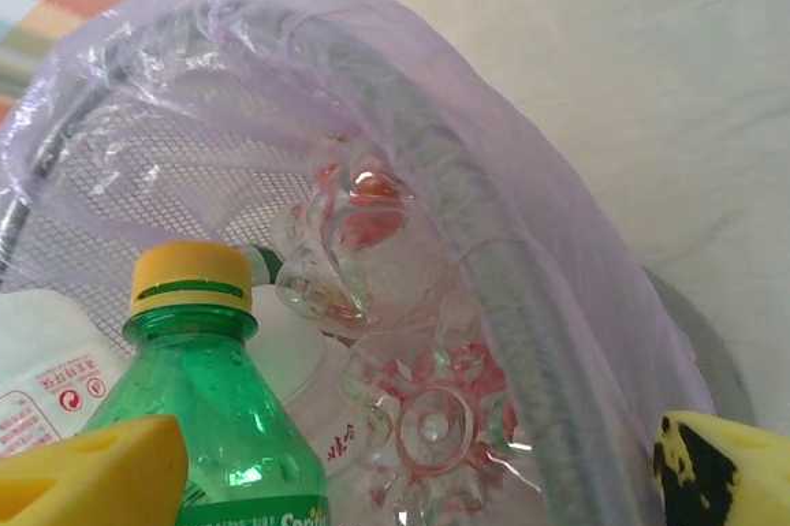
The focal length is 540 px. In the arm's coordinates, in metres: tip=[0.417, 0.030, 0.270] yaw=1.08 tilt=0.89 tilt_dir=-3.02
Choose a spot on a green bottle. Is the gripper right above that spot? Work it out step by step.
Green bottle: at (253, 511)
Where the gripper would land: (688, 386)
Gap right in the image ~ -0.040 m
Gap up in the image ~ -0.016 m
Image right, in the arm's axes = (cos(yaw), sin(yaw)) = (cos(1.08), sin(1.08)) = (0.471, 0.882)
Image up, in the arm's axes = (-sin(yaw), cos(yaw)) = (-0.882, 0.471)
Move = gap right * image right + gap up * image up = -0.040 * (0.471, 0.882) + (-0.016) * (-0.882, 0.471) = (-0.005, -0.043) m
Target = tip + move = (0.417, 0.030) + (-0.005, -0.043) = (0.412, -0.013) m
Length of the move = sqrt((-0.005)**2 + (-0.043)**2) = 0.043 m
Lined up (within 0.02 m)? 0.043 >= 0.02, so no
